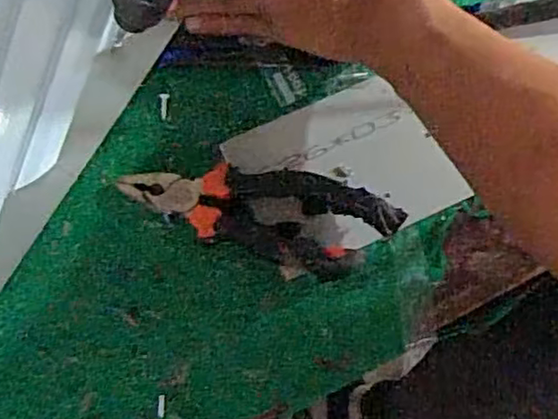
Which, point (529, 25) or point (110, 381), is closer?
point (110, 381)

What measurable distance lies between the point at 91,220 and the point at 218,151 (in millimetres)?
93

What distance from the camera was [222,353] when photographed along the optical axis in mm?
390

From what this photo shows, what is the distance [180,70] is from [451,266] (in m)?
0.221

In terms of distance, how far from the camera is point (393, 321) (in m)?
0.400

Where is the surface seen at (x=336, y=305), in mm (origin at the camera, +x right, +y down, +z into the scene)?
(36, 60, 400)

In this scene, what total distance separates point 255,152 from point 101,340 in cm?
15.4

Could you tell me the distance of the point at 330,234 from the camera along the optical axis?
399 millimetres

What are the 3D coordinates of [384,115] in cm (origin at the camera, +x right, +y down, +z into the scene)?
(7.0, -6.2, 42.2)

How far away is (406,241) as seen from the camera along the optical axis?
0.401 metres

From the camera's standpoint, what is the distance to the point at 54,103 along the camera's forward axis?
1.267 feet

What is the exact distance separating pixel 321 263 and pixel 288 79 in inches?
4.87

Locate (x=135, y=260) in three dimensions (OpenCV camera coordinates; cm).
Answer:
(-9.1, 3.2, 40.3)

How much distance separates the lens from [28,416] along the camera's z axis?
1.250ft

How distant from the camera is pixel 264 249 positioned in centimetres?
39.4

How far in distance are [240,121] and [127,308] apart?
5.62 inches

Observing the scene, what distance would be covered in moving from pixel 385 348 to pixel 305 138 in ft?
0.475

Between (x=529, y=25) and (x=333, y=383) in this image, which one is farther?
(x=529, y=25)

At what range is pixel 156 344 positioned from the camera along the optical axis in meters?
0.391

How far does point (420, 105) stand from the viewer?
33.5 cm
